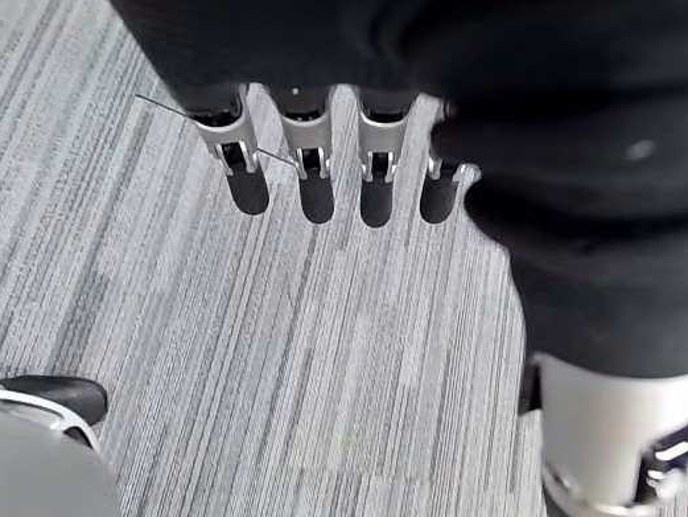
Question: Tell me the distance between the camera and point [49, 291]. Answer in cm.
Answer: Its depth is about 49.6 centimeters.

Question: Check whether point [465, 413] lies at a greater depth than point [242, 160].
Answer: yes

Question: Point [353, 454] from point [242, 160], distance, in cm?
Answer: Roughly 57.4 centimeters.

Question: Report the point-to-point distance between point [71, 155] and point [465, 413]. Answer in cm.
Answer: Just about 72.0 centimeters.

Question: How far does point [49, 291] sit from point [469, 21], in cm?
Answer: The distance is about 57.2 centimeters.

Question: Depth estimate for point [569, 442], please. Answer in cm.
Answer: It's 13.0 centimeters away.

Question: What's the depth of point [353, 454] in this frame, in cm?
Answer: 61.2 centimeters or so.

